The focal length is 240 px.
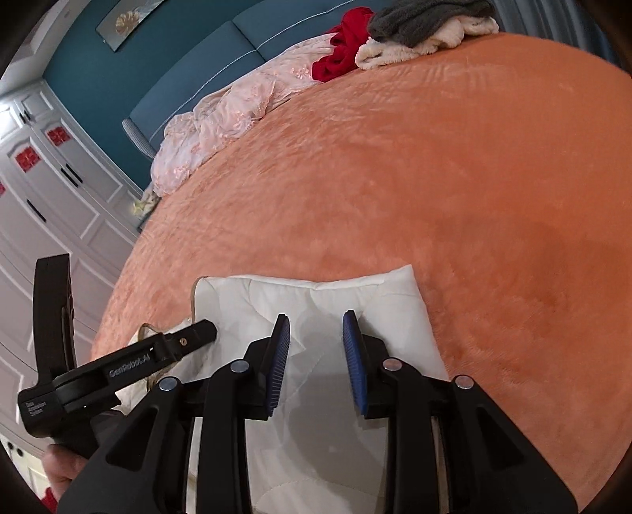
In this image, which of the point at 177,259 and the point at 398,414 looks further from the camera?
the point at 177,259

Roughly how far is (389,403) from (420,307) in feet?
0.19

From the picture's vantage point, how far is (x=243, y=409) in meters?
0.06

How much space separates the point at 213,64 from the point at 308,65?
685 mm

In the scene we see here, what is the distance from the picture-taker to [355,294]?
13.5cm

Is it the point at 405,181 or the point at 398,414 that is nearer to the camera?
the point at 398,414

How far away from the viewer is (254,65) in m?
1.01

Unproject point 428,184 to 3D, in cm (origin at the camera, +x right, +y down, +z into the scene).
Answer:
(9.0, -5.7, 17.3)

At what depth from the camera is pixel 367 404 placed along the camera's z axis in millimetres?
63

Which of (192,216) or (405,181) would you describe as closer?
(405,181)

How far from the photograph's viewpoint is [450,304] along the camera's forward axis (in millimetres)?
114

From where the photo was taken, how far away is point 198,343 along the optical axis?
0.496 ft

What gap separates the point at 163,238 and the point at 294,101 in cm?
61.7

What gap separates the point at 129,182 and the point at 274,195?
199.1cm

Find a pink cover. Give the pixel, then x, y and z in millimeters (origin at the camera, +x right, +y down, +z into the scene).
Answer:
(236, 106), at (-333, -629, 842)

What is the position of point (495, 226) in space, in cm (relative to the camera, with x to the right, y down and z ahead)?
(11.3, -1.9, 12.1)

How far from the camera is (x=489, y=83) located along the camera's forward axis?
0.22m

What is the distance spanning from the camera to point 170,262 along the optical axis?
1.328ft
